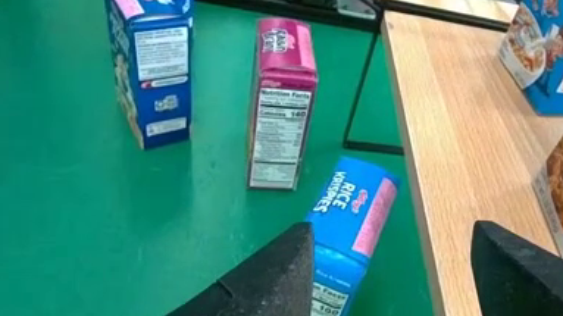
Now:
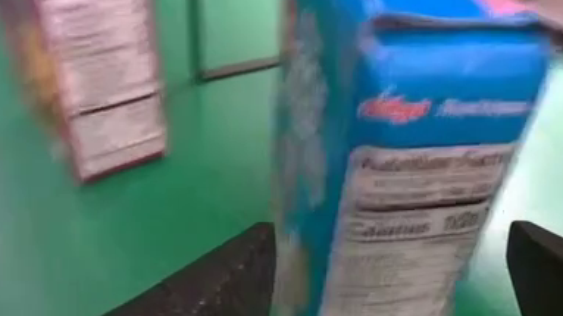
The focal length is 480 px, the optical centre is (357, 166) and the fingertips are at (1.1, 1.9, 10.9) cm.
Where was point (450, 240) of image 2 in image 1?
out of view
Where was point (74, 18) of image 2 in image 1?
[266, 126]
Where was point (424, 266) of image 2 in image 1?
out of view
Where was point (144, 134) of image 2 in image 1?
[284, 178]
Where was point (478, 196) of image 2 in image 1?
[338, 306]
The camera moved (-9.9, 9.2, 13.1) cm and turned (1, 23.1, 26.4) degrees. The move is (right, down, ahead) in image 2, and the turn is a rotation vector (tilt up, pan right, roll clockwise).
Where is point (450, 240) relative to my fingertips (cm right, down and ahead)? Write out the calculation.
Match in image 1: out of view, so can't triangulate
Estimated depth ≈ 11.0 cm
Right of the camera = (x − centre x) × depth / focal length = (450 − 357) × 11.0 / 480 = 2.1 cm
Down from the camera = (y − centre y) × depth / focal length = (240 − 166) × 11.0 / 480 = 1.7 cm
From the fingertips = (right, down, depth) − fingertips = (2.1, 1.7, 11.0) − (1.1, 1.9, 10.9) = (1.0, -0.2, 0.1) cm
Between the fingers? yes
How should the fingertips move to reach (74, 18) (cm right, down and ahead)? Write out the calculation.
Match in image 1: (266, 126)
Lens distortion: small
Corrected for the turn = (266, 126) rotated by (-1, -23.1, -26.4) degrees = (35, 230)
Disparity in y = 230 − 18 = 212 px
Pixels from centre = 230 − 166 = 64 px
Depth = (focal length × move down − pixels from centre × move ahead) / disparity = (480 × 9.2 − 64 × 13.1) / 212 = (4416 − 838.4) / 212 = 3577.6 / 212 = 16.9 cm
Right of the camera ≈ -10.1 cm
Down from the camera ≈ -5.3 cm
From the fingertips = (right, down, depth) − fingertips = (-10.1, -5.3, 16.9) − (1.1, 1.9, 10.9) = (-11.2, -7.2, 6.0) cm
Between the fingers? no
